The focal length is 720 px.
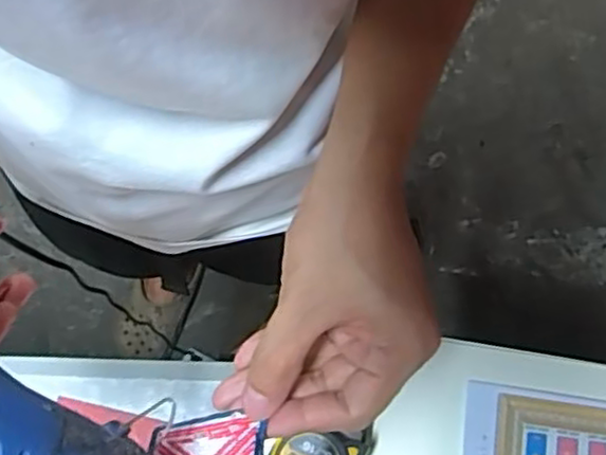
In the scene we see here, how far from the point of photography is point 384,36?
0.32 m

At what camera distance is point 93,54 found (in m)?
0.31

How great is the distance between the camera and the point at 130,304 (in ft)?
4.11

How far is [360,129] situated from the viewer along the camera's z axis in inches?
12.53

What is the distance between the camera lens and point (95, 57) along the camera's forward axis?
308 millimetres

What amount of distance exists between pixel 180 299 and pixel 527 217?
675 mm

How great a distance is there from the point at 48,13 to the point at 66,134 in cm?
11.8

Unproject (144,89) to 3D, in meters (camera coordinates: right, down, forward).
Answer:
(-0.074, -0.064, 0.337)

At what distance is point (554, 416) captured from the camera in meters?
0.58

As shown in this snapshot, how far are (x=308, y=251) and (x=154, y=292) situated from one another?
991mm

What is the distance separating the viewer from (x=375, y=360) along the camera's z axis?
1.027 ft

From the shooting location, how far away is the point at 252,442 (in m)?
0.32

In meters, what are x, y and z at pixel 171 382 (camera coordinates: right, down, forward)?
(-0.108, 0.128, 0.594)

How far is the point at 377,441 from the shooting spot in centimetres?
58.0

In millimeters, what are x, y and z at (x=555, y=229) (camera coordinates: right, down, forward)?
(481, 4, 1380)
